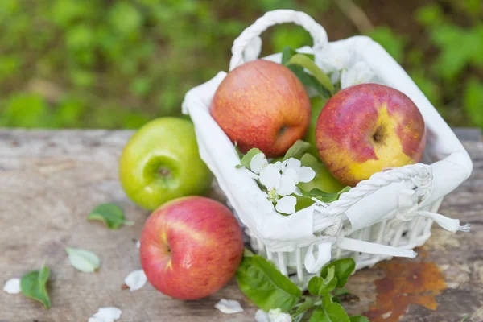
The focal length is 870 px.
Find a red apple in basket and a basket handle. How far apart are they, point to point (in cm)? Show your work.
Red apple in basket: at (369, 132), depth ≈ 60.2 cm
Basket handle: at (264, 24), depth ≈ 65.3 cm
Offset in the image plane ≈ 10.9 cm
Depth offset = 65.3 − 60.2 = 5.1 cm
Straight-line distance = √(offset in the image plane² + depth offset²) = √(10.9² + 5.1²) = 12.0 cm
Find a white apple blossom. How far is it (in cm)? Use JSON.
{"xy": [278, 183], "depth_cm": 58.2}
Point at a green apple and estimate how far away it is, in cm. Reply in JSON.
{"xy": [163, 163], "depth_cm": 69.5}
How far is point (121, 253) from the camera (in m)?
0.71
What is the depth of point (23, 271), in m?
0.70
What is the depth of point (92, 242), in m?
0.72
